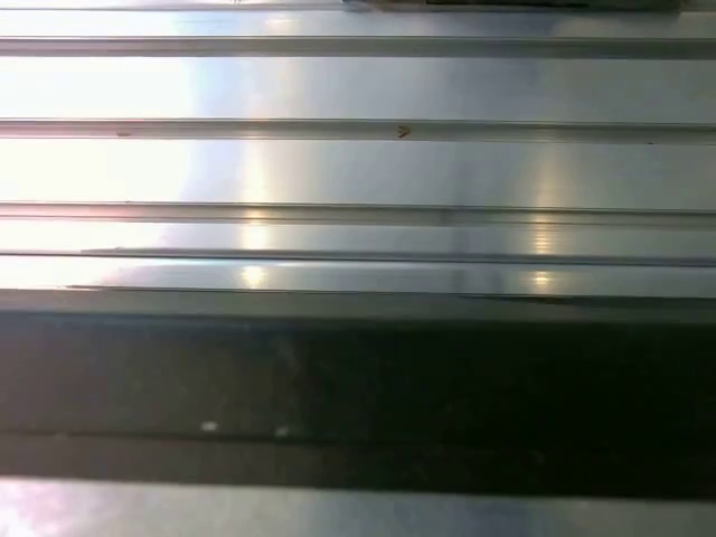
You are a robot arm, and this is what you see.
From the camera's point of view, is point (515, 217) more than 30 cm away?
No.
How far off is point (344, 225) from point (21, 260) in centimeters? Leave out the unit.
15.7
If you stretched a string from point (244, 243) straight to point (199, 49), how long would it be in centimeters? Leave out the unit.
9.4
What's the depth of point (244, 243) in this frame in centimeters? Leave out the unit.
21.0
How far apart, point to point, are point (30, 145) and point (515, 217) in centimeters? Leave out the unit.
23.2
Find the depth of point (344, 225). I need it in centimeters. Leave out the unit.
21.0
In this picture, how far from the camera is point (21, 260) in centimeters? Leave out the unit.
21.3
How far from the camera would you say point (30, 145) is in centimeters? Leave out the unit.
20.8
